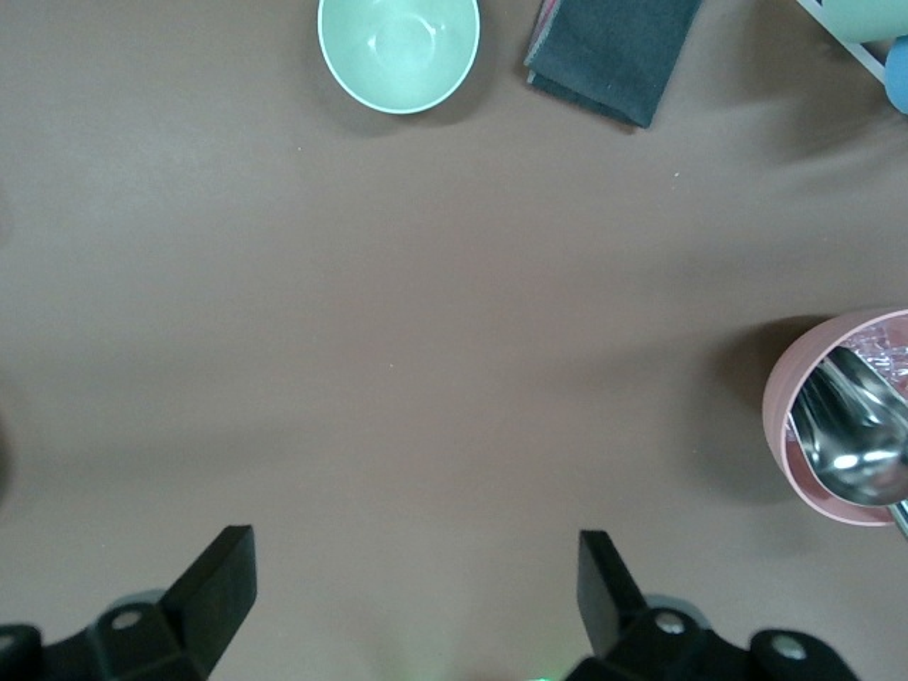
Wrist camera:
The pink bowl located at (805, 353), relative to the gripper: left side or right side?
Right
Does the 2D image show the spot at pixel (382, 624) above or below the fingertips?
Below
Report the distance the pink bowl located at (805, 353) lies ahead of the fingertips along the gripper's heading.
Around 30.6 centimeters
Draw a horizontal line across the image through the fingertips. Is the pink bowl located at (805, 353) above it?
Yes
